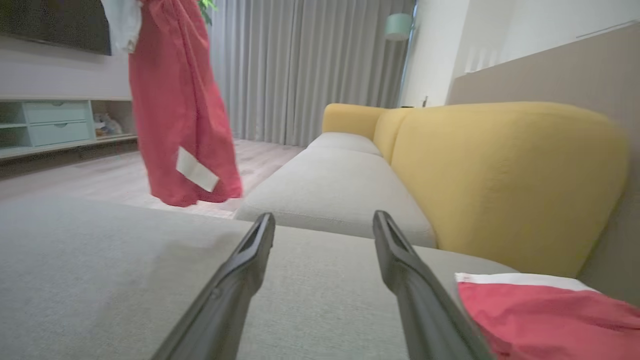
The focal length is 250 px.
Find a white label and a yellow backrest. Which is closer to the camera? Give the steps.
White label: at (197, 170), depth: about 34.4 cm
Yellow backrest: at (500, 170), depth: about 52.2 cm
Comparison: 34.4 < 52.2
Closer to the camera: white label
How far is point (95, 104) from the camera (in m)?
2.202
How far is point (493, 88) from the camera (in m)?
1.128
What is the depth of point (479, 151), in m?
0.576
